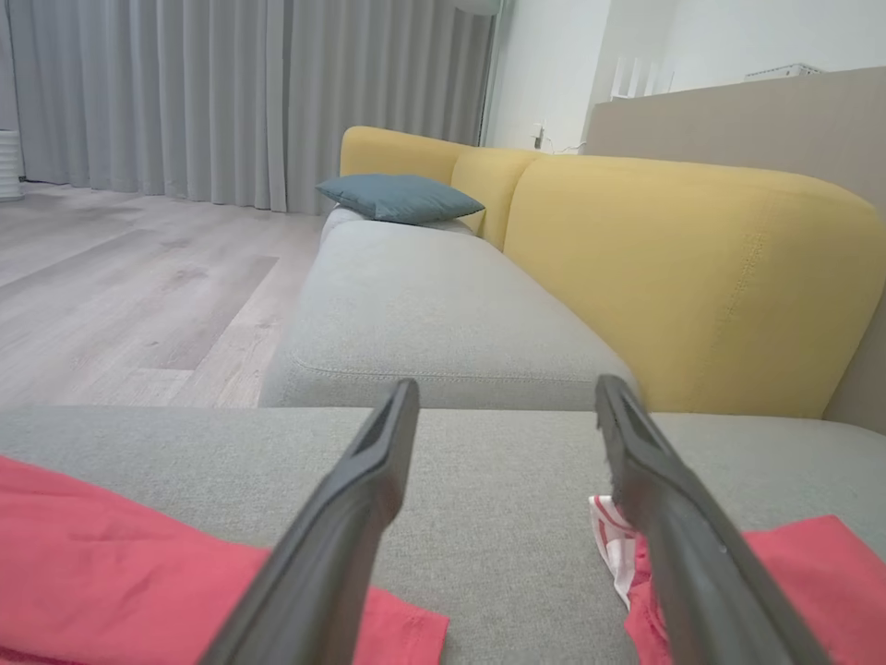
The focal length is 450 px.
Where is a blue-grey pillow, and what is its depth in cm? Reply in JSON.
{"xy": [407, 199], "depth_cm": 160.4}
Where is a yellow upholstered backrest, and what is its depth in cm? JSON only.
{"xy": [714, 264], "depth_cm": 65.2}
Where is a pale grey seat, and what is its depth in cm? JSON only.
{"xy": [419, 308], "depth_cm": 73.6}
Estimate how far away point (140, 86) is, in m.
2.801
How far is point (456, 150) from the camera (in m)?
2.689
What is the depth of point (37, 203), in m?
2.355
